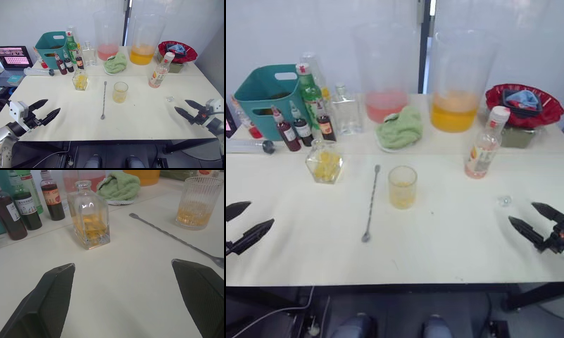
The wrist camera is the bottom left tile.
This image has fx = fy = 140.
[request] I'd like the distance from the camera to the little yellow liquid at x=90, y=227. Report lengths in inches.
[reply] I'd estimate 10 in.
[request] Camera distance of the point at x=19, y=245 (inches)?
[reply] Its depth is about 12 in.
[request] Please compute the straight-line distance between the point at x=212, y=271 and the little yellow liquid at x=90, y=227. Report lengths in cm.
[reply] I get 22 cm.
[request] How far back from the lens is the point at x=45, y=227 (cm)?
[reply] It's about 37 cm away.
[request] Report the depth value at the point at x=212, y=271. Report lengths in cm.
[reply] Roughly 7 cm from the viewpoint.
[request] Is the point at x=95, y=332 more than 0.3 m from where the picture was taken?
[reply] no
